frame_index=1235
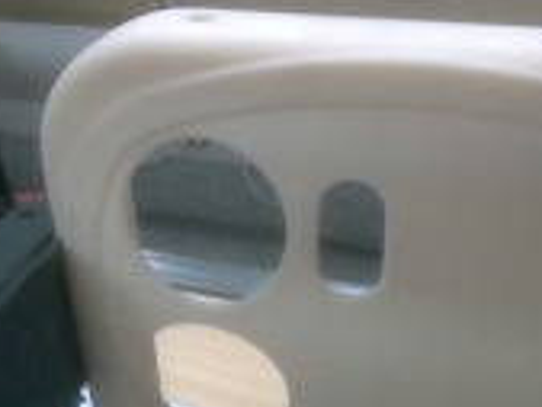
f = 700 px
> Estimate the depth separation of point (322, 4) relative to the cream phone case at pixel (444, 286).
Approx. 1470 millimeters
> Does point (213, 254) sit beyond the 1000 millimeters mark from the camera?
Yes
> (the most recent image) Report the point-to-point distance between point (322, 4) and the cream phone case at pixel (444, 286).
Approx. 1541 millimeters
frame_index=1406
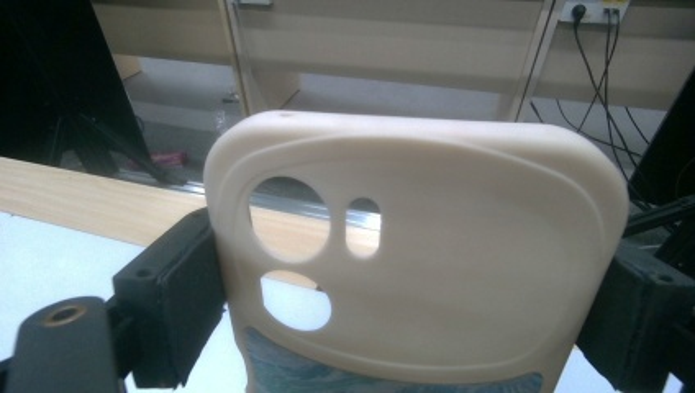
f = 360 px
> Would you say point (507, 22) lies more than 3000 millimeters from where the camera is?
No
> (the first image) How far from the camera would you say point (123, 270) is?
Approx. 81 millimeters
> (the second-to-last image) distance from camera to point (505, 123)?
Approx. 63 millimeters
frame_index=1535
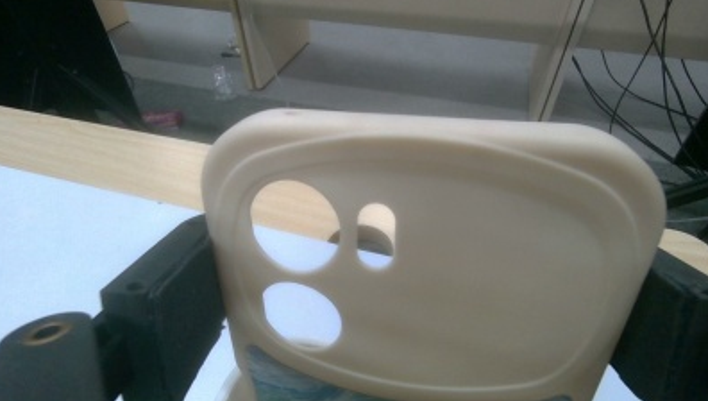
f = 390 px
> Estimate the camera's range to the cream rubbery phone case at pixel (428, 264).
Approx. 72 millimeters
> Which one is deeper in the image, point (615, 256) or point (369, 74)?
Point (369, 74)
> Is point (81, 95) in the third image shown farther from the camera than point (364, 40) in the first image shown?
Yes
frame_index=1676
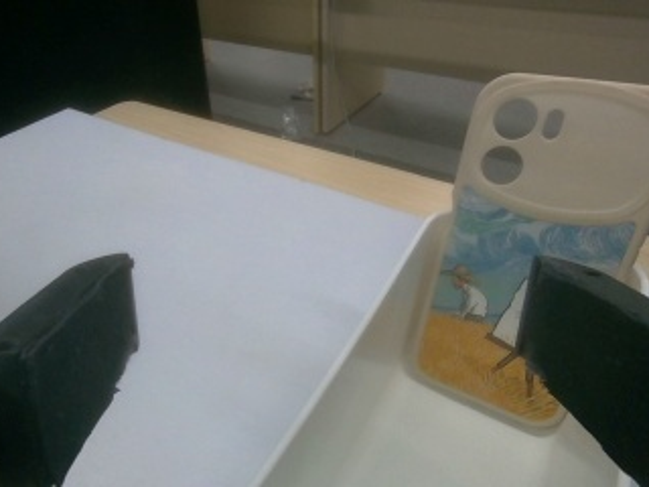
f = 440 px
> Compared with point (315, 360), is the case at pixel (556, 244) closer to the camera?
Yes
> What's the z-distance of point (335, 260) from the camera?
Approx. 353 millimeters
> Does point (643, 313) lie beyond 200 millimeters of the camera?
No
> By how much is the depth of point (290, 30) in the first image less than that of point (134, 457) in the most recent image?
162 millimeters
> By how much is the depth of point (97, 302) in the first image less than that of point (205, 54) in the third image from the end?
1501 millimeters
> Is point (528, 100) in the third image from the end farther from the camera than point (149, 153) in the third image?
Yes
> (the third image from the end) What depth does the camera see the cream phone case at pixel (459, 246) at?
Approx. 69 millimeters
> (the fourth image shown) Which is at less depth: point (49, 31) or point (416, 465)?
Point (416, 465)
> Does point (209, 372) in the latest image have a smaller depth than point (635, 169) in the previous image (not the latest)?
No
